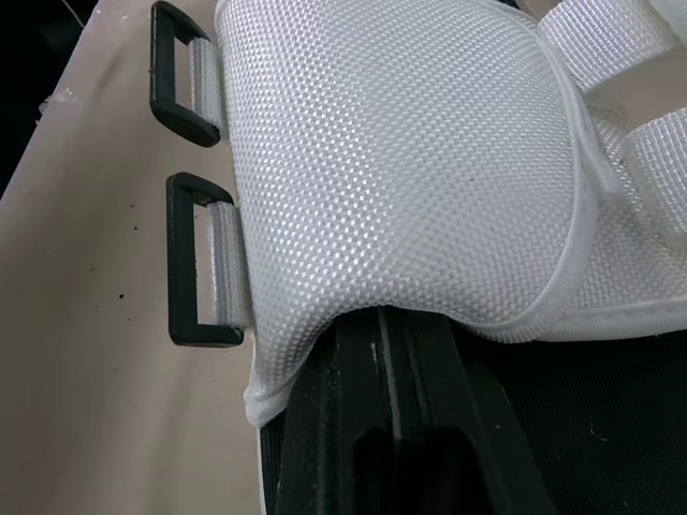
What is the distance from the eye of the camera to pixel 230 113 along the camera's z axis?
0.318ft

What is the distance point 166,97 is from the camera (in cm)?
9.2

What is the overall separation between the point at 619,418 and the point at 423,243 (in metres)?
0.07

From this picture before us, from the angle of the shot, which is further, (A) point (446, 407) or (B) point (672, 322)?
(B) point (672, 322)

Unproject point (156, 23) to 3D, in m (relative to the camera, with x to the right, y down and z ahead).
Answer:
(-0.045, -0.057, 0.102)

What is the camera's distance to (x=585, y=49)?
10.5cm

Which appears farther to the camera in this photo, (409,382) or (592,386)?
(592,386)

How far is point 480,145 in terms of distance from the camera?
0.259ft

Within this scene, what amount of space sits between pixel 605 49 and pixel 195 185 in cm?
10.2

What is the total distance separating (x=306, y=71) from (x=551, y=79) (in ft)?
0.19

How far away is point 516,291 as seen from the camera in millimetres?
68

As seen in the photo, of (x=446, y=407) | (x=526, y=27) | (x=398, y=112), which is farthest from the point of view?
(x=526, y=27)

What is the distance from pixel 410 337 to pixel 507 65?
2.70 inches

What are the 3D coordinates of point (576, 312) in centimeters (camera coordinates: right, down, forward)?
(4.4, 1.0, 7.9)

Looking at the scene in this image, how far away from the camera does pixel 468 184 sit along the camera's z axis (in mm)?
73

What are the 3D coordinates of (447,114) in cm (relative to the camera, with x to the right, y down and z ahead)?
(2.0, -2.8, 8.1)

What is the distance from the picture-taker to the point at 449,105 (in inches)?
3.25

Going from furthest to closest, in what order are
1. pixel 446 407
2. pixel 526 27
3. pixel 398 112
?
pixel 526 27
pixel 398 112
pixel 446 407

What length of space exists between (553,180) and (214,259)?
0.220ft

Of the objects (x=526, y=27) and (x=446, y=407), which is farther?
(x=526, y=27)

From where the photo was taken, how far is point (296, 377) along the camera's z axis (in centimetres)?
7.1

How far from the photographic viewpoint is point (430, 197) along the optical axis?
0.07 meters
